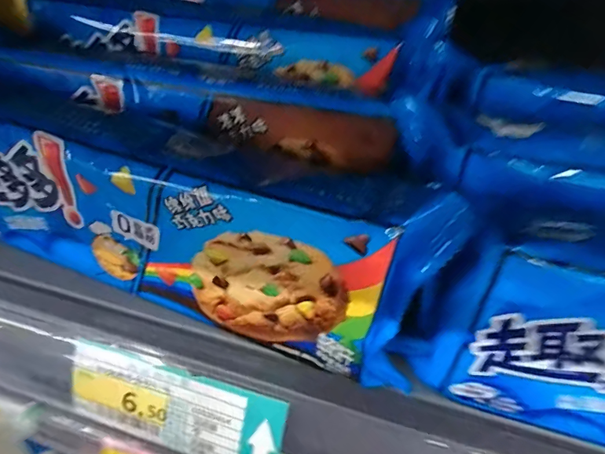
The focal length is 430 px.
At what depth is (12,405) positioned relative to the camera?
0.468m

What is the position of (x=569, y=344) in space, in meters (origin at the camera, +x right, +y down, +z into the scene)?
(0.075, 0.033, 0.125)

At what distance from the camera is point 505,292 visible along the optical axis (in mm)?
121

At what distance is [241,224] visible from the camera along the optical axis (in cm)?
13.3

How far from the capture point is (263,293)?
0.150 metres

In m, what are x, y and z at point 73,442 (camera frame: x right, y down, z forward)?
(-0.261, 0.245, 0.469)

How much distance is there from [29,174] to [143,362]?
8.8 cm

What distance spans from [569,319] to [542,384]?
30 mm

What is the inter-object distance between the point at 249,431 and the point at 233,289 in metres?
0.058

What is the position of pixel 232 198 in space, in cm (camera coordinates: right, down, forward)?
(-2.2, -0.9, 13.0)

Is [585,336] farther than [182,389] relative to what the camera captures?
No

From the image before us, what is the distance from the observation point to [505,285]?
0.392ft

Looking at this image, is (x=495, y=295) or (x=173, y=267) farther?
(x=173, y=267)

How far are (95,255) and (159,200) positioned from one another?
0.184 feet

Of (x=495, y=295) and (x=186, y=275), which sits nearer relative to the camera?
(x=495, y=295)

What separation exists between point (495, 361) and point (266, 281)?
77mm

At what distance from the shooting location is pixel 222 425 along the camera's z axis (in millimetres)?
168

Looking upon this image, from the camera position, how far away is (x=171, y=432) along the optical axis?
0.572ft

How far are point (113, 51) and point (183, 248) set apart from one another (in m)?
0.135

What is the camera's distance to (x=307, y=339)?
0.500ft

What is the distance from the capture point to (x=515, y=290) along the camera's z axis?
0.120 m
